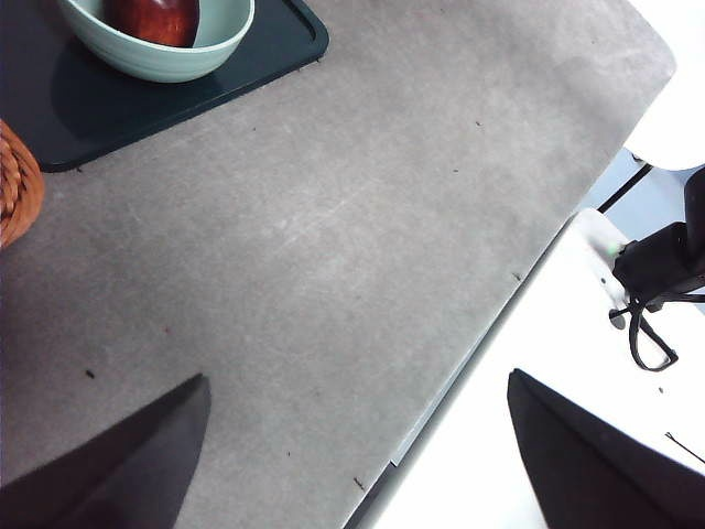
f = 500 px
Input: If I flick the wicker basket at pixel (20, 176) sideways toward whichever left-or-right border of the image is closest, does it go right or left?
Output: Left
Input: Would turning the camera right reduce the error in centring the dark tray at pixel (74, 109)?
Output: No
Input: If the image were rotated a full 360 degrees, which side would the wicker basket at pixel (20, 176) be on, left or right?
Output: Left
